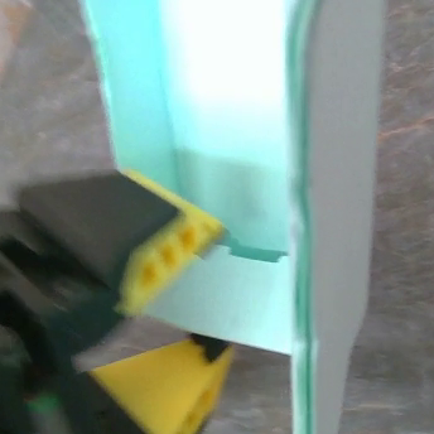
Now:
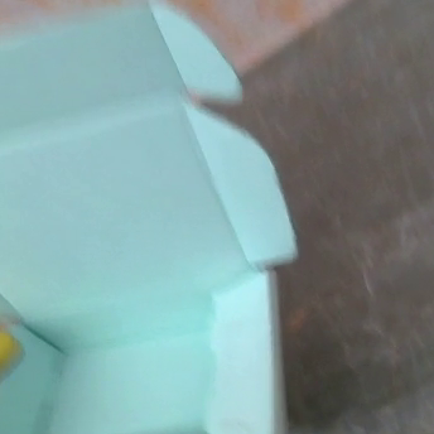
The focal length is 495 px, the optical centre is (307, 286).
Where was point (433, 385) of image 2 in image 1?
out of view
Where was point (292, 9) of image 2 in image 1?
out of view
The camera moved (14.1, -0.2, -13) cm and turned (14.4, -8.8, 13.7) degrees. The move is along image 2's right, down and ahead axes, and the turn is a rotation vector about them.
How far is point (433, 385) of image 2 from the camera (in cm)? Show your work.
Same point in image 1: out of view, so can't triangulate
Estimated depth ≈ 26.6 cm
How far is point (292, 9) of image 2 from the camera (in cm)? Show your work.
Same point in image 1: out of view, so can't triangulate
Estimated depth ≈ 51.2 cm
